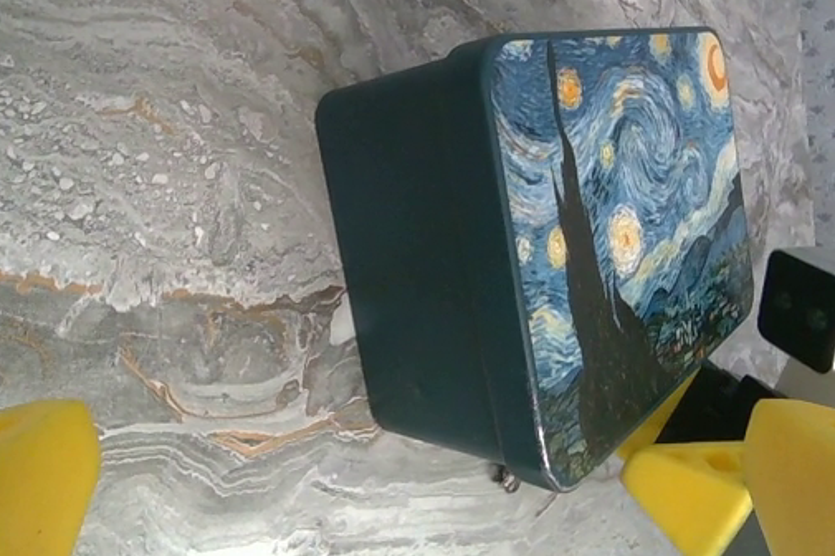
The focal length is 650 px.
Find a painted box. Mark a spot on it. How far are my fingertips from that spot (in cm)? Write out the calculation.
Where the fingertips would meet: at (419, 437), depth ≈ 9.3 cm
Painted box: at (536, 192), depth ≈ 17.7 cm
Ahead = object depth - fingertip depth = 17.7 - 9.3 = 8.4 cm
Right of the fingertips ≈ 3.3 cm
Down from the fingertips ≈ -3.5 cm
Total distance = √(ahead² + right² + down²) = √(8.4² + 3.3² + (-3.5)²) = 9.7 cm
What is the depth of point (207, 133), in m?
0.192
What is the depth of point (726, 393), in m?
0.281
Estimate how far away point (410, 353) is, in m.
0.206
